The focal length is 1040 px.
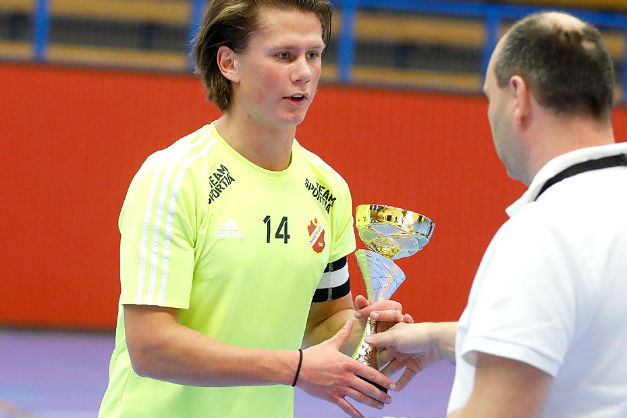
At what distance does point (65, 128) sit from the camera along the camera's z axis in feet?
41.0

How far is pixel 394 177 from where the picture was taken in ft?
43.0

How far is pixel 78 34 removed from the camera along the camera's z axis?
1405cm

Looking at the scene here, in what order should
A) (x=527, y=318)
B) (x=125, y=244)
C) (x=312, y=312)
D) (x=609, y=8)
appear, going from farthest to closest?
(x=609, y=8) → (x=312, y=312) → (x=125, y=244) → (x=527, y=318)

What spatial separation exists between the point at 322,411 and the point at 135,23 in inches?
276

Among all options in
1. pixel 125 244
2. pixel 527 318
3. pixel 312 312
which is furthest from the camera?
pixel 312 312

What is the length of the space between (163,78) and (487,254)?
11063mm

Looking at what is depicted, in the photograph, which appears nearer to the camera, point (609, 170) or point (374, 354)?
point (609, 170)

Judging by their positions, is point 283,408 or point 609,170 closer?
point 609,170

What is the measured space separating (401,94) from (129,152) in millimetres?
3511

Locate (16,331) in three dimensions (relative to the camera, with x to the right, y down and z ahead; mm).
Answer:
(-3623, 1498, 12525)

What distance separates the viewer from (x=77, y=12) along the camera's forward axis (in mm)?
13842

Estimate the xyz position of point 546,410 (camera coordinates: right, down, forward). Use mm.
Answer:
(443, 384, 1972)

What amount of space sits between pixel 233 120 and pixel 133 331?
26.1 inches

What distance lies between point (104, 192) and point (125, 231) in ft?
33.6

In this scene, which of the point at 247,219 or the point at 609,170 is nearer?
the point at 609,170

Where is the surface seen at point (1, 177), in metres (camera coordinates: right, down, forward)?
(-3.74, -0.38, 12.37)

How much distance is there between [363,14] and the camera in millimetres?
14135

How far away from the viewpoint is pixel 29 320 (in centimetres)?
1250

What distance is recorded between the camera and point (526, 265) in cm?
190

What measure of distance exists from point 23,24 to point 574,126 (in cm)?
1264

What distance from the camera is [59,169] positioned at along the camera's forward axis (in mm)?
12500

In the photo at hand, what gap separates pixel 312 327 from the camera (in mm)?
3096
